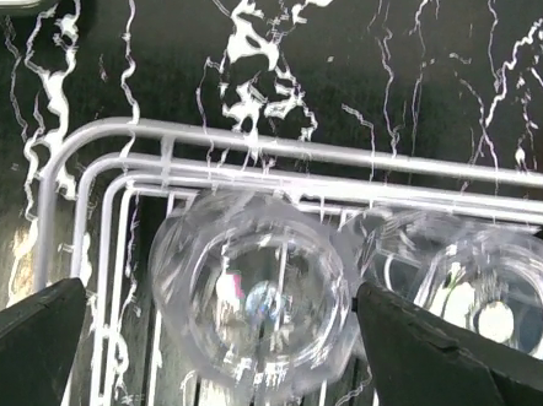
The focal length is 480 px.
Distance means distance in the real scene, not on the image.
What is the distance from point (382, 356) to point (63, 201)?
0.178 metres

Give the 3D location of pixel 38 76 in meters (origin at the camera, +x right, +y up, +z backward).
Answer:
(-0.116, 0.063, -0.231)

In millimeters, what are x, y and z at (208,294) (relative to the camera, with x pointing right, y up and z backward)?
(-20, -29, -151)

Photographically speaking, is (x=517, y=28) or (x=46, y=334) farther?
(x=517, y=28)

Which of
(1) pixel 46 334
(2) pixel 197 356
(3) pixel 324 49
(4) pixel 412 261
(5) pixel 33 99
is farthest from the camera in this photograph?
(3) pixel 324 49

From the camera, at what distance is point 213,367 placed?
0.151 meters

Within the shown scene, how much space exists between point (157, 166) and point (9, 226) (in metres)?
0.081

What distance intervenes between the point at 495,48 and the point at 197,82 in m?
0.172

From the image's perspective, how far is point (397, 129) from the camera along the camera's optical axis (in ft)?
0.906

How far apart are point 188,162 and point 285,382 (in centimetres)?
13.3

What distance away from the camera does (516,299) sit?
6.85 inches

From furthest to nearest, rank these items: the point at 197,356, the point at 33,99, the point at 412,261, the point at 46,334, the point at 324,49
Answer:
the point at 324,49 > the point at 33,99 > the point at 412,261 > the point at 197,356 > the point at 46,334

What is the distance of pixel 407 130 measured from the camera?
10.93 inches

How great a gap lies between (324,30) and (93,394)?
231 millimetres

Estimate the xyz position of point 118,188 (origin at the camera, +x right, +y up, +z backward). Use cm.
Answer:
(-7.9, 0.8, -24.2)

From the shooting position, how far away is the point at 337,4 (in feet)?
0.871

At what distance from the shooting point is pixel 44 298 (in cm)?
11.5

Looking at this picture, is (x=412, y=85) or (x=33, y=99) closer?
(x=33, y=99)

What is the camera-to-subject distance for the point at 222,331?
152mm

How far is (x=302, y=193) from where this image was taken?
26.4cm

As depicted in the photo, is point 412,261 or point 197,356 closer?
point 197,356

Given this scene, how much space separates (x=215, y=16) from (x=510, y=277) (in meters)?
0.183

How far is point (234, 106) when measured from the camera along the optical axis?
254mm
